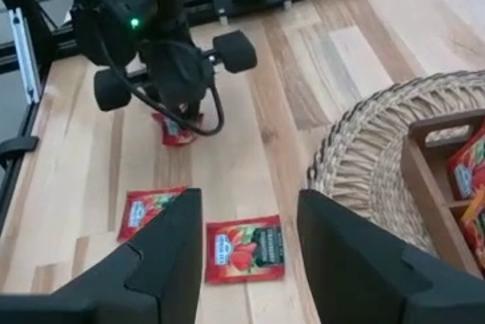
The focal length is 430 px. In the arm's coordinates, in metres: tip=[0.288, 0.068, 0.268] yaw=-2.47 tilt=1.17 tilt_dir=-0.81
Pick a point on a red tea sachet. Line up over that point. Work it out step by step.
Red tea sachet: pixel (244, 248)
Spot straight below the gripper: below the picture
Error right in the picture ≈ -0.032 m
Error up in the picture ≈ 0.154 m
Picture right, in the arm's axes = (cos(yaw), sin(yaw)) = (cos(-2.47), sin(-2.47)) = (-0.783, -0.622)
Picture up, in the arm's axes = (-sin(yaw), cos(yaw)) = (0.622, -0.783)
Move = error right × picture right + error up × picture up = -0.032 × (-0.783, -0.622) + 0.154 × (0.622, -0.783) = (0.121, -0.101) m
Goal = tip + move = (0.288, 0.068) + (0.121, -0.101) = (0.409, -0.033) m
Length of the move = √(0.121² + (-0.101)²) = 0.158 m
Already lined up (within 0.02 m)? 0.158 ≥ 0.02, so no
